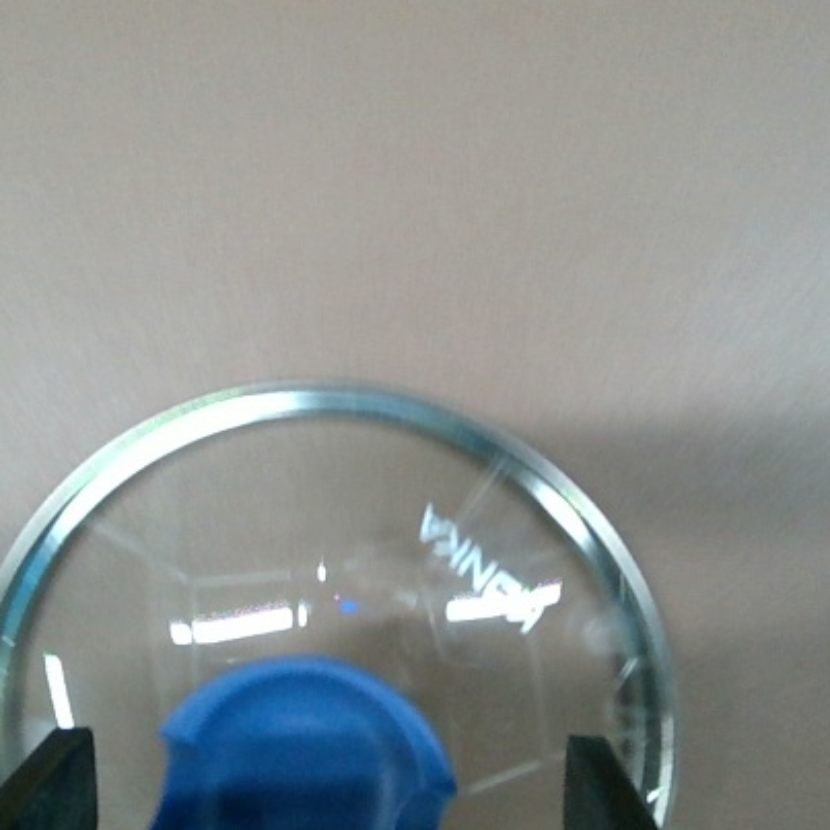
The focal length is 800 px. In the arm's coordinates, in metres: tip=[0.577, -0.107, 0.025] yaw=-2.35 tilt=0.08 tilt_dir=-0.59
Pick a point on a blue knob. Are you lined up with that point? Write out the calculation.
Blue knob: pixel (303, 810)
Spot straight below the gripper: (331, 780)
Error right in the picture ≈ -0.004 m
Error up in the picture ≈ 0.002 m
Picture right, in the arm's axes = (cos(yaw), sin(yaw)) = (cos(-2.35), sin(-2.35)) = (-0.703, -0.711)
Picture up, in the arm's axes = (-sin(yaw), cos(yaw)) = (0.711, -0.703)
Move = error right × picture right + error up × picture up = -0.004 × (-0.703, -0.711) + 0.002 × (0.711, -0.703) = (0.004, 0.001) m
Target = tip + move = (0.577, -0.107) + (0.004, 0.001) = (0.581, -0.106) m
Distance to move = √(0.004² + 0.001²) = 0.004 m
Lined up (within 0.02 m)? 0.004 < 0.02, so yes
